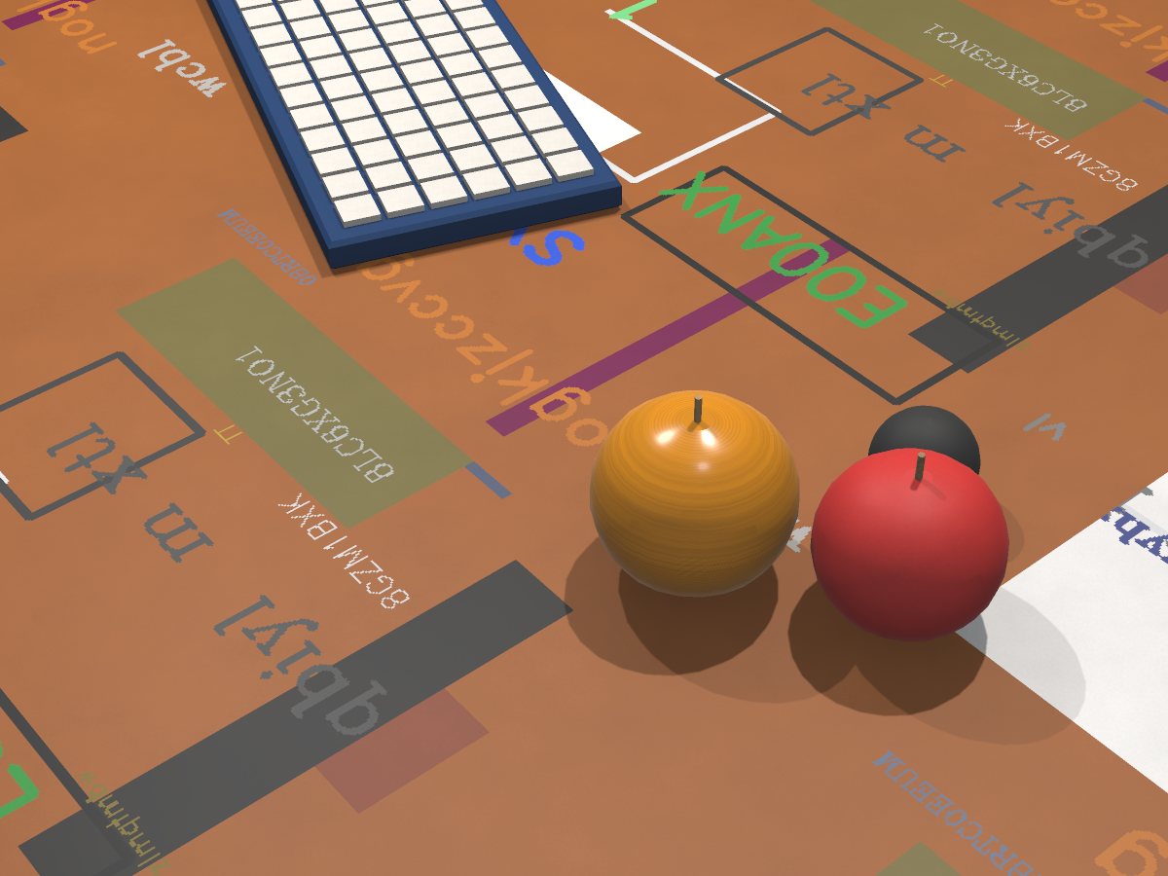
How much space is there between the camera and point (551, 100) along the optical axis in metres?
0.913

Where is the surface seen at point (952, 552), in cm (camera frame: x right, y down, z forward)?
(11.8, 3.6, 64.2)

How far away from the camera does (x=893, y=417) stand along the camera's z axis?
716 millimetres

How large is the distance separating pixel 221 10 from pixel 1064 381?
17.75 inches

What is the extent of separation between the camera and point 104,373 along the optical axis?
79.1 centimetres

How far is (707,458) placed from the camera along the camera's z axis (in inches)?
25.83

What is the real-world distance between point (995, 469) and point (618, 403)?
0.144 meters

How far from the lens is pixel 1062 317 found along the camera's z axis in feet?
2.670

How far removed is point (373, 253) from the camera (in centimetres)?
84.1

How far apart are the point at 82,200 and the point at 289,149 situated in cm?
9.3

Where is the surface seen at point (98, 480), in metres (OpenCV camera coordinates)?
(-0.179, 0.016, 0.744)

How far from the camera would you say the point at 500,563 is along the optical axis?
71.0 cm

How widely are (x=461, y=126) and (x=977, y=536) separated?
13.73 inches

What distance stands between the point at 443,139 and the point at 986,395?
268 mm

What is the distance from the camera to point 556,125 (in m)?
0.892

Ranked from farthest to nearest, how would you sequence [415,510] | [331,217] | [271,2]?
1. [271,2]
2. [331,217]
3. [415,510]

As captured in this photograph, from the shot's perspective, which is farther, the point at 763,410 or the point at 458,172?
the point at 458,172

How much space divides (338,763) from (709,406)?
0.169 metres

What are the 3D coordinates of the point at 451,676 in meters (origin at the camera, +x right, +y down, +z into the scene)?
(-0.044, 0.080, 0.670)

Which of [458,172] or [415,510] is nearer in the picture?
[415,510]

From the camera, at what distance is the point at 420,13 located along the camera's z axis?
0.967 metres

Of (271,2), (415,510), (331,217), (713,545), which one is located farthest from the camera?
(271,2)
